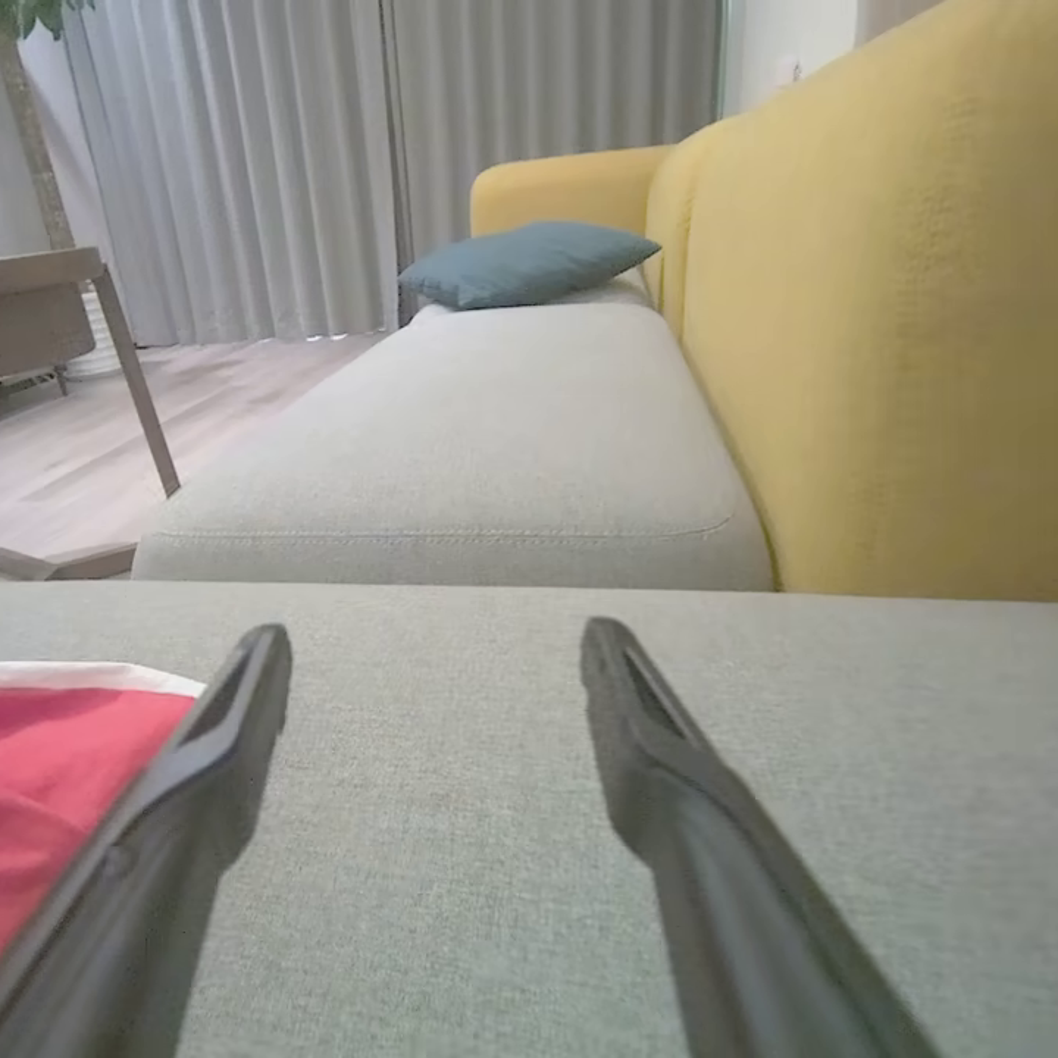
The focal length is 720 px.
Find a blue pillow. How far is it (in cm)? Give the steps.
Position in the image: (520, 266)
Endpoints: (417, 293), (641, 237)
Span in pixels = sqrt((641 - 417)^2 + (293 - 237)^2) = 231 px
Actual span: about 51.5 cm
Depth = focal length * actual span / span in pixels = 720 * 51.5 / 231 = 160.5 cm
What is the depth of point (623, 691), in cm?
9.1
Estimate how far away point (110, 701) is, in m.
0.269
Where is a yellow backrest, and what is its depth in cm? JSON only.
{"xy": [1017, 299], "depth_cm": 37.1}
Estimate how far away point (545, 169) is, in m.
2.529
